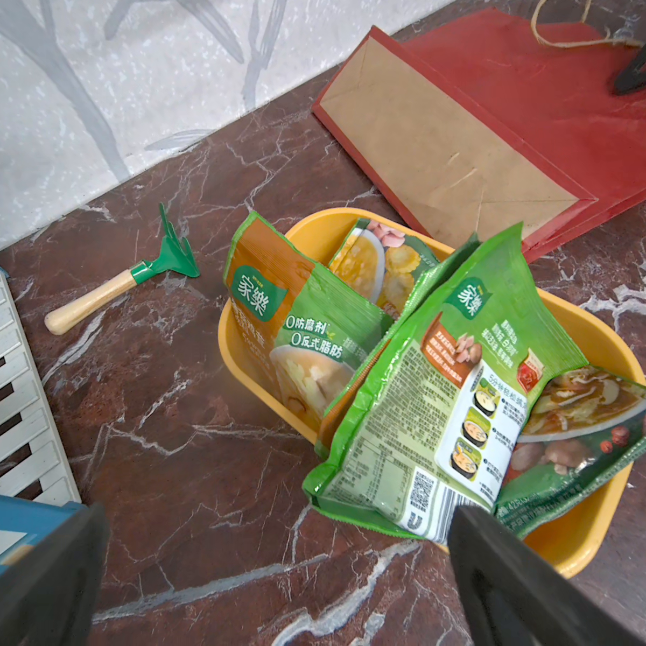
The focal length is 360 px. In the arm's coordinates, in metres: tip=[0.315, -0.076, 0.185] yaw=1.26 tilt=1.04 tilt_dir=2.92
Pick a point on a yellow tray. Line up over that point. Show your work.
Yellow tray: pixel (571, 550)
Where the gripper would land: (317, 550)
Gap right in the image ≈ 0.125 m
Gap up in the image ≈ -0.003 m
Image right, in the arm's axes = (cos(yaw), sin(yaw)) = (cos(1.26), sin(1.26)) = (0.306, 0.952)
Image up, in the arm's axes = (-sin(yaw), cos(yaw)) = (-0.952, 0.306)
Move = gap right * image right + gap up * image up = 0.125 * (0.306, 0.952) + (-0.003) * (-0.952, 0.306) = (0.041, 0.118) m
Target = tip + move = (0.315, -0.076) + (0.041, 0.118) = (0.356, 0.042) m
Distance to move = sqrt(0.041^2 + 0.118^2) = 0.125 m
Lined up to begin with (within 0.02 m)? 0.125 >= 0.02, so no
